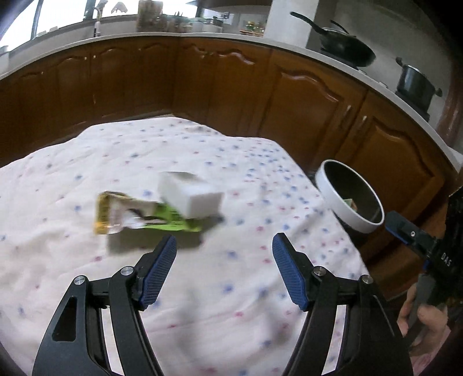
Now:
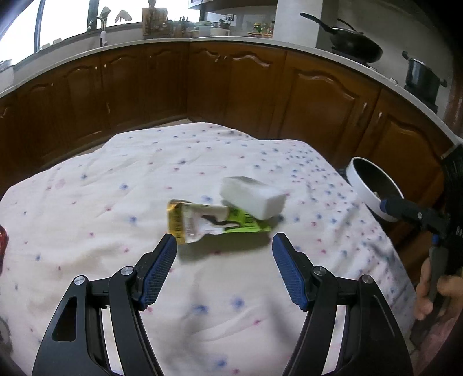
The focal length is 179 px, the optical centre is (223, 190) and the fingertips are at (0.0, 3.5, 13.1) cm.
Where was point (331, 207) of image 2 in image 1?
[287, 212]
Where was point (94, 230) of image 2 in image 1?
[48, 216]
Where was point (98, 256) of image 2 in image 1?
[46, 240]
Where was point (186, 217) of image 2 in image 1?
[113, 209]
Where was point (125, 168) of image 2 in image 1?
[83, 159]
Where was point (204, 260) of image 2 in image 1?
[130, 253]
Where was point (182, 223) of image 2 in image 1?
[108, 214]
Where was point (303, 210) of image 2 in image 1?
[249, 213]
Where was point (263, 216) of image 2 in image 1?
[188, 215]
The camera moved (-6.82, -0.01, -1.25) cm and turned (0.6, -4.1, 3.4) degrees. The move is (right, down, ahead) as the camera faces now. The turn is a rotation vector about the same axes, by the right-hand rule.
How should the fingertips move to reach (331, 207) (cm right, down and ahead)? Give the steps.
Match in image 1: (287, 212)
Lens distortion: too large to triangulate
Depth ~ 27.1 cm
Right of the camera ~ 19.0 cm
Down from the camera ~ 3.1 cm
From the fingertips = (right, down, depth) - fingertips = (19.0, 3.1, 27.1) - (0.0, 3.5, 13.1) = (19.0, -0.4, 14.0) cm
Between the fingers? no
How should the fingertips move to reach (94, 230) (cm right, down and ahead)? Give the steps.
Match in image 1: (48, 216)
Lens distortion: too large to triangulate
Depth ~ 19.7 cm
Right of the camera ~ -17.8 cm
Down from the camera ~ 5.6 cm
From the fingertips = (right, down, depth) - fingertips = (-17.8, 5.6, 19.7) - (0.0, 3.5, 13.1) = (-17.8, 2.1, 6.6) cm
Between the fingers? no
